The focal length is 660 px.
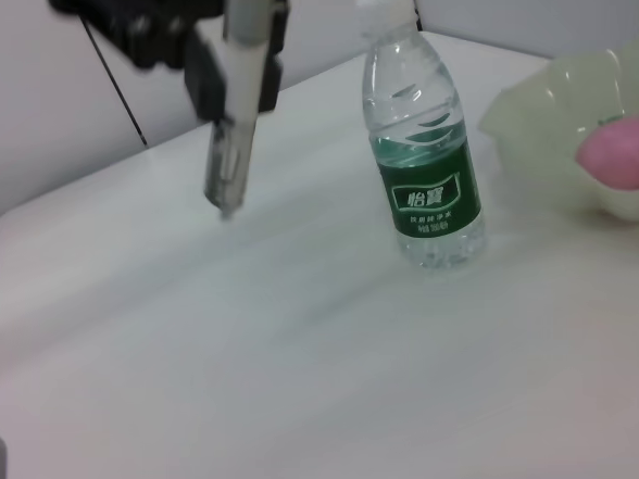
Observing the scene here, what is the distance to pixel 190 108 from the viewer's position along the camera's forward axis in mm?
859

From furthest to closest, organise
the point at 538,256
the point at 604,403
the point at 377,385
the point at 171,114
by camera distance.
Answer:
the point at 171,114 → the point at 538,256 → the point at 377,385 → the point at 604,403

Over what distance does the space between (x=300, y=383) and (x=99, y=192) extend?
1.489 ft

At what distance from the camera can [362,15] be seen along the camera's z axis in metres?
0.366

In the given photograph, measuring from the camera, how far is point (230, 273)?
0.519m

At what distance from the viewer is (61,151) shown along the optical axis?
0.806 m

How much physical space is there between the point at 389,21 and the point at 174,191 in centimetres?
38.6

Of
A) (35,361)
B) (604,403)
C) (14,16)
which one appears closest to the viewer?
(604,403)

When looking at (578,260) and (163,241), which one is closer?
(578,260)

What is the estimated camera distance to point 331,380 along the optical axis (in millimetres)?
383

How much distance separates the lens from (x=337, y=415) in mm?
360

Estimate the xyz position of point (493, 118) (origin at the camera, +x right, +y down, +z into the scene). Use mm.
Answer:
(128, -89, 483)

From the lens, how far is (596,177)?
41.0cm

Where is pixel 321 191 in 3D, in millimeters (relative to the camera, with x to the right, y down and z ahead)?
(1, -43, 590)

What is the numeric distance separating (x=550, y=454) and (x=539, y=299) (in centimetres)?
11.0

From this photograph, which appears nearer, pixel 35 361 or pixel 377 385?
pixel 377 385

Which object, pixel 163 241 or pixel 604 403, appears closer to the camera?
pixel 604 403

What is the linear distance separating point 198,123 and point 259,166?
23.1 centimetres

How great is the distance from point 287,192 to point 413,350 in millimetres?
263

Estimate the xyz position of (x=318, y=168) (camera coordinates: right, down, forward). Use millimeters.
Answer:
(-1, -68, 632)

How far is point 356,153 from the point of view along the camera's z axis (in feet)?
2.084

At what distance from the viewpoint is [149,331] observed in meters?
0.485

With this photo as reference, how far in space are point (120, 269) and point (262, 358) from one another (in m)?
0.217
